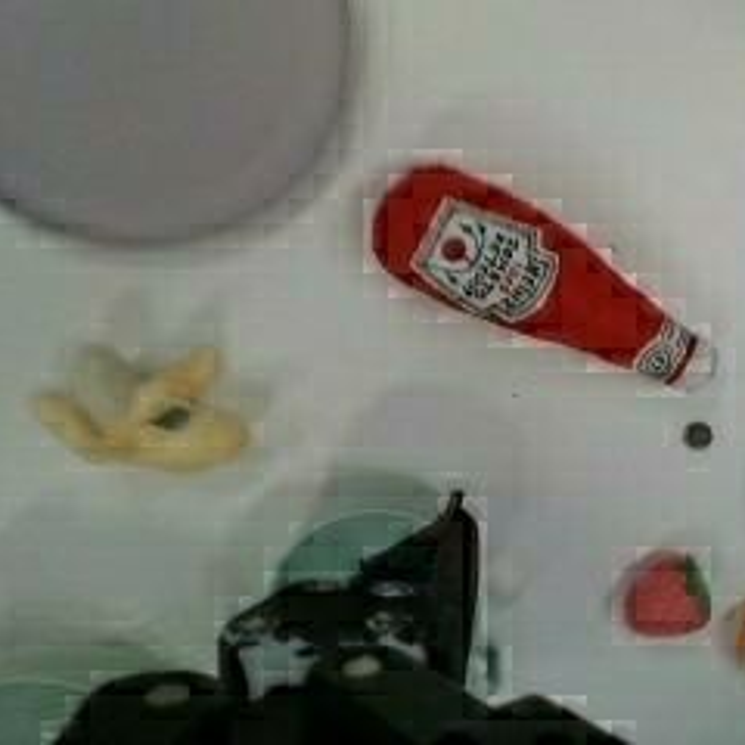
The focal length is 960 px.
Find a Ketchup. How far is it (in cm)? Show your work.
Position in the image: (470, 243)
Opposite edges: (385, 202), (713, 366)
Apparent span = √((713 − 385)² + (366 − 202)²) = 367 px
Physical span ≈ 21.5 cm
Distance = focal length × physical span ÷ apparent span = 960 × 21.5 ÷ 367 = 56.2 cm
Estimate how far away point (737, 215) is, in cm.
58.0
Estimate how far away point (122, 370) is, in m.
0.55
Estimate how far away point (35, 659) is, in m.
0.56
